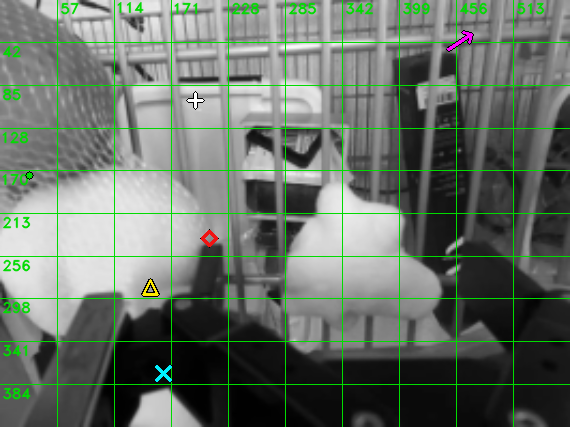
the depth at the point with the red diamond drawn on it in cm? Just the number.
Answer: 16.4
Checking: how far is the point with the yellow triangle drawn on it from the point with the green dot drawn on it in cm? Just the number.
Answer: 5.4
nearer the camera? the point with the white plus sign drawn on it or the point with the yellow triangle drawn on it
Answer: point with the yellow triangle drawn on it
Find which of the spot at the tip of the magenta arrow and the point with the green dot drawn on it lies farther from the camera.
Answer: spot at the tip of the magenta arrow
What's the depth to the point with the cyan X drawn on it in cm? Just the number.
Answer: 11.4
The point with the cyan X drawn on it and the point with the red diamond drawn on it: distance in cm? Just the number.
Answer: 6.0
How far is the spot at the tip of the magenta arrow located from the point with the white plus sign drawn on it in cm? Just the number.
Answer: 47.2
